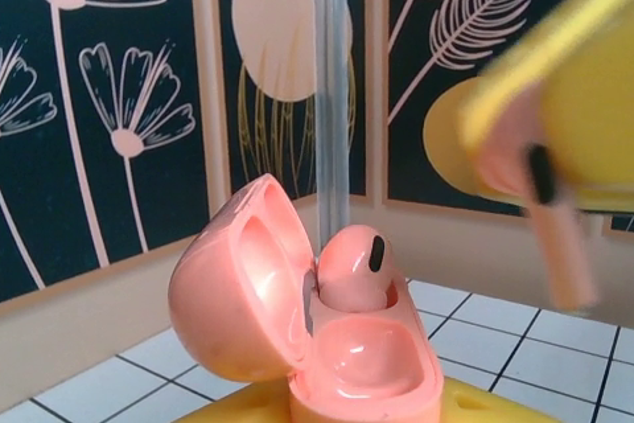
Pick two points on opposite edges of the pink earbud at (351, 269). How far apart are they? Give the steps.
Actual span ≈ 1.4 cm
Edge pixels: (317, 269), (392, 269)
Span in the image = 392 − 317 = 75 px
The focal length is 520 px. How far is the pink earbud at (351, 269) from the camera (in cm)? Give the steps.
Depth = focal length × actual span / span in the image = 520 × 1.4 / 75 = 9.7 cm
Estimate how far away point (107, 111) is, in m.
0.569
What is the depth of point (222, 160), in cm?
72.6
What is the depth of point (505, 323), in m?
0.690
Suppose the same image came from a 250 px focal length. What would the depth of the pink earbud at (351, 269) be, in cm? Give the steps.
Depth = focal length × actual span / span in the image = 250 × 1.4 / 75 = 4.7 cm
